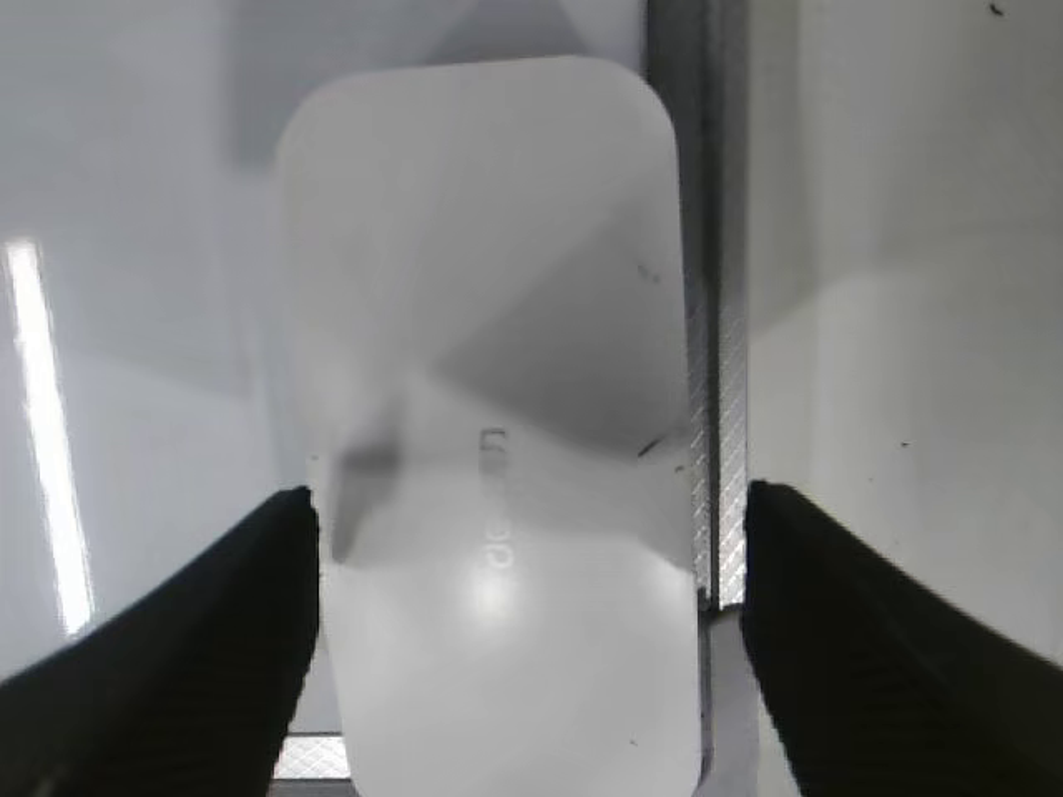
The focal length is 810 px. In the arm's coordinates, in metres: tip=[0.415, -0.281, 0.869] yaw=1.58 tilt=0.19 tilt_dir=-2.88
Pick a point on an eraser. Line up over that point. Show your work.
Eraser: pixel (500, 415)
Where the gripper would land: (528, 521)
Gap right in the image ≈ -0.004 m
Gap up in the image ≈ 0.017 m
Image right, in the arm's axes = (cos(yaw), sin(yaw)) = (cos(1.58), sin(1.58)) = (-0.009, 1.000)
Image up, in the arm's axes = (-sin(yaw), cos(yaw)) = (-1.000, -0.009)
Move = gap right × image right + gap up × image up = -0.004 × (-0.009, 1.000) + 0.017 × (-1.000, -0.009) = (-0.017, -0.004) m
New position = tip + move = (0.415, -0.281) + (-0.017, -0.004) = (0.398, -0.285) m
Length of the move = √((-0.017)² + (-0.004)²) = 0.017 m
Lined up already (within 0.02 m)? 0.017 < 0.02, so yes
